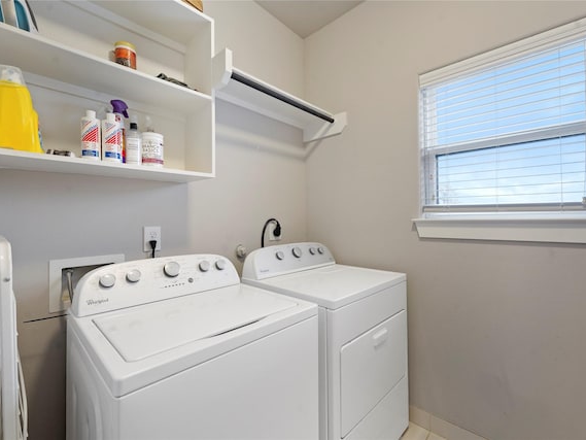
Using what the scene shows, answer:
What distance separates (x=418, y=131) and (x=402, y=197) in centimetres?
38

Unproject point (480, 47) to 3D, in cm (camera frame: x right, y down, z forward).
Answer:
(94, -86, 142)

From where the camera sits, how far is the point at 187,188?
1.52 metres

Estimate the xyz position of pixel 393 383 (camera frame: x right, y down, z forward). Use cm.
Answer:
(52, 85, 147)

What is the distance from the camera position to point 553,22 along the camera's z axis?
123 cm

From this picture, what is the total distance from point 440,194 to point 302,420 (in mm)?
1311

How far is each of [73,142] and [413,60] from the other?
1.78 metres

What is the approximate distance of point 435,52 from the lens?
5.14ft

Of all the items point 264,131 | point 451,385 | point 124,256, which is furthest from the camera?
point 264,131

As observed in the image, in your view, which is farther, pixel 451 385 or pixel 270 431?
pixel 451 385

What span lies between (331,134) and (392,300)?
120cm

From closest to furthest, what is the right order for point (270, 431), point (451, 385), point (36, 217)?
point (270, 431)
point (36, 217)
point (451, 385)

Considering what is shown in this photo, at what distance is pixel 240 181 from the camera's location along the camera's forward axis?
5.84ft

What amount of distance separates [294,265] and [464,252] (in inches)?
36.1

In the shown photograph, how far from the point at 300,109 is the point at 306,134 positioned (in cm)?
35

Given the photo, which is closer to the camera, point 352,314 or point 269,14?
point 352,314

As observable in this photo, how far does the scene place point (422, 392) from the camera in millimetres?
1625

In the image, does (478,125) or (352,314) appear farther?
(478,125)

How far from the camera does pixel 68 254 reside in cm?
115

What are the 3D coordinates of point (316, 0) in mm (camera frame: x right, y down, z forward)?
(155, -1435, 1860)

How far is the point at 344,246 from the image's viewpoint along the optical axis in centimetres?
198

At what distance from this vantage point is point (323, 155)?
211 cm

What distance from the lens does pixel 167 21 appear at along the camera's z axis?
4.26 feet
